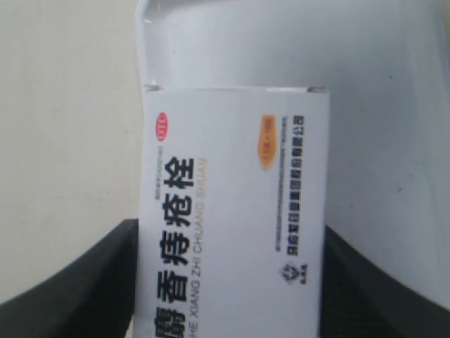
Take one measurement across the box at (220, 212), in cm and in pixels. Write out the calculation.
True size ≈ 5.7 cm
Edges: (141, 209), (323, 217)
Size in pixels = √((323 − 141)² + (217 − 209)²) = 182 px
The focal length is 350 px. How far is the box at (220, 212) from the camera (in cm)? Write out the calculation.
Depth = focal length × true size / size in pixels = 350 × 5.7 / 182 = 11.0 cm
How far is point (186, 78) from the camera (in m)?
0.250
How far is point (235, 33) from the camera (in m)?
0.245
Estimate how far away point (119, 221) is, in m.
0.255
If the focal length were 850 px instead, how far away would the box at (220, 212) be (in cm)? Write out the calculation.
Depth = focal length × true size / size in pixels = 850 × 5.7 / 182 = 26.6 cm
